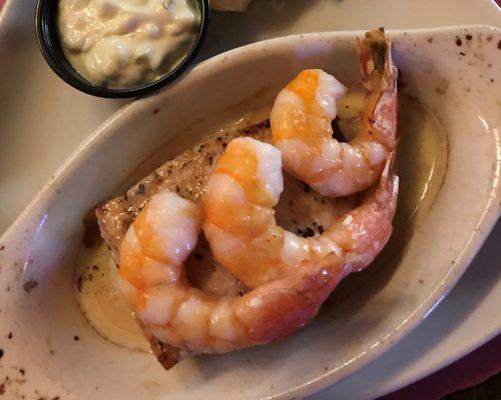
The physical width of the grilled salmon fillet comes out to 5.9 cm.
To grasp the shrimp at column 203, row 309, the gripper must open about 5.7 cm.
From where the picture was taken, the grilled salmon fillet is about 36.8 cm away.
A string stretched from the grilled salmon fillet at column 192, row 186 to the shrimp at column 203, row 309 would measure 5.3 cm.
